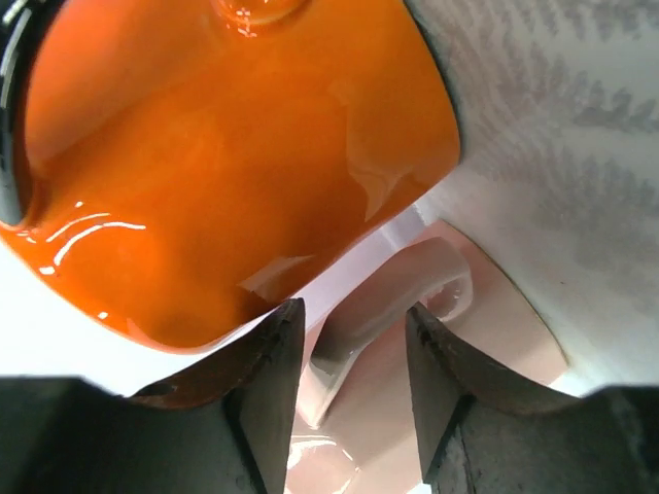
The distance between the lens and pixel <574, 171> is 6.5 centimeters.
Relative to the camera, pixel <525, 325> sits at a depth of 14.4 centimeters.
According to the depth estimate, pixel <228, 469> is 6.4 centimeters from the camera.
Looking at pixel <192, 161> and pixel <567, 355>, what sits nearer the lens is pixel <192, 161>.
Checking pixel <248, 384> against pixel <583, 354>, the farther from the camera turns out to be pixel <583, 354>.
